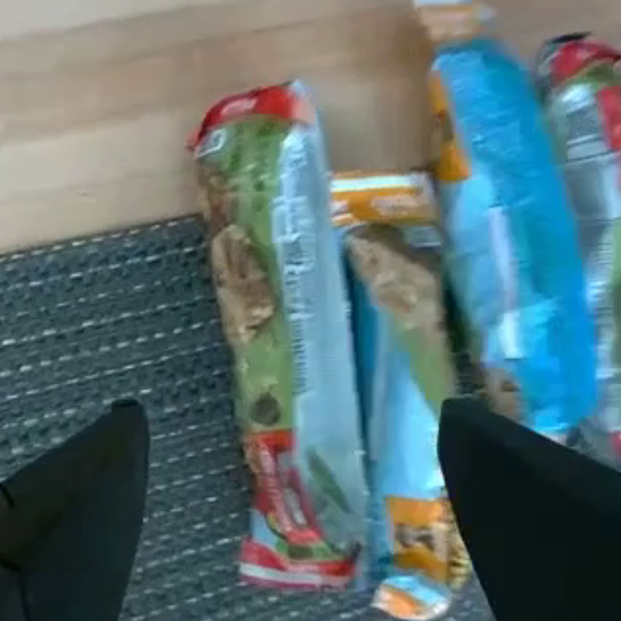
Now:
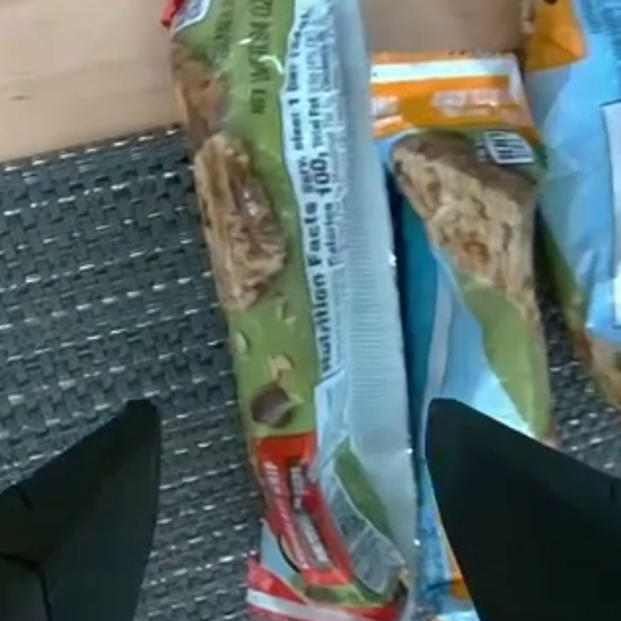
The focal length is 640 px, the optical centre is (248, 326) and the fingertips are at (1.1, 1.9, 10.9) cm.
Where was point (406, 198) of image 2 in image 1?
[355, 269]
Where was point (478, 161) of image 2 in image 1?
[404, 244]
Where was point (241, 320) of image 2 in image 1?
[245, 349]
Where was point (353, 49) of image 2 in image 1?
[319, 170]
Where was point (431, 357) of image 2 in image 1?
[376, 381]
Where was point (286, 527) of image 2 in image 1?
[274, 500]
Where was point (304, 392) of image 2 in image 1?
[288, 400]
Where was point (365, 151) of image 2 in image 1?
[327, 236]
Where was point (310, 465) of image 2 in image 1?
[291, 454]
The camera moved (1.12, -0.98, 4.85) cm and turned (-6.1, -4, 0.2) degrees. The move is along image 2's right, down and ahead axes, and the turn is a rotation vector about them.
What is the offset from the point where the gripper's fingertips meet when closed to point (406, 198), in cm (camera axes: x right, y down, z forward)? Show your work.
Same point in image 1: (355, 269)
Lens distortion: small
Corrected for the turn = (355, 269) rotated by (6.1, 4, -0.2) degrees = (403, 198)
Shift in x = 403 − 406 = -3 px, too small to triangulate
Estimated depth ≈ 12.3 cm
Right of the camera = (x − centre x) × depth / focal length = (406 − 248) × 12.3 / 640 = 3.0 cm
Down from the camera = (y − centre y) × depth / focal length = (198 − 326) × 12.3 / 640 = -2.5 cm
Offset = (right, down, depth) − fingertips = (3.0, -2.5, 12.3) − (1.1, 1.9, 10.9) = (1.9, -4.4, 1.4) cm
Between the fingers? no
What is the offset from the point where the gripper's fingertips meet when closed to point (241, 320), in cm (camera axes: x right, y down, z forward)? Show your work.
Same point in image 1: (245, 349)
Lens distortion: small
Corrected for the turn = (245, 349) rotated by (6.1, 4, -0.2) degrees = (290, 281)
Shift in x = 290 − 241 = 49 px
Pixels from centre = 290 − 248 = 42 px
Depth = (focal length × move right − pixels from centre × move ahead) / shift = (640 × 1.12 − 42 × 4.85) / 49 = (716.8 − 203.7) / 49 = 513.1 / 49 = 10.5 cm
Right of the camera = (x − centre x) × depth / focal length = (241 − 248) × 10.5 / 640 = -0.1 cm
Down from the camera = (y − centre y) × depth / focal length = (320 − 326) × 10.5 / 640 = -0.1 cm
Offset = (right, down, depth) − fingertips = (-0.1, -0.1, 10.5) − (1.1, 1.9, 10.9) = (-1.2, -2.0, -0.4) cm
Between the fingers? no
